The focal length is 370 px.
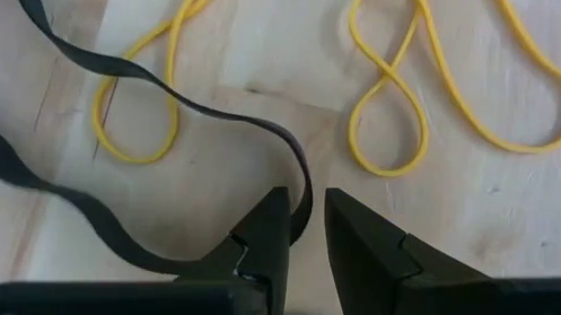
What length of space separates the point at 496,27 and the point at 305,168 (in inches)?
3.19

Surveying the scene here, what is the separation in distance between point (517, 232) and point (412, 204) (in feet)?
0.113

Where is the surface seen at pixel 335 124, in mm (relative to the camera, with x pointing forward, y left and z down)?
(122, -18, -11)

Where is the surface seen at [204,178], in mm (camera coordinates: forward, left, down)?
(122, 25, 7)

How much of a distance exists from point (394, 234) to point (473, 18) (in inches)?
3.55

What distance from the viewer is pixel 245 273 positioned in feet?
0.203

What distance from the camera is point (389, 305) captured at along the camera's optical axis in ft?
0.204

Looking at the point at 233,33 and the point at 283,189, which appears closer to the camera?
the point at 283,189

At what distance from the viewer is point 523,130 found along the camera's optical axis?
12.0 cm

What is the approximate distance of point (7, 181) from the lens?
12.3 centimetres

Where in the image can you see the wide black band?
(57,123)

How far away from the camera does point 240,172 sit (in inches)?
4.78

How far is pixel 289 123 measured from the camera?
12.2cm

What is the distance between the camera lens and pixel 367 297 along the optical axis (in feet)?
0.239

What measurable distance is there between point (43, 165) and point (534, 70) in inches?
6.64

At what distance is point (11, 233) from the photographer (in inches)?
4.79
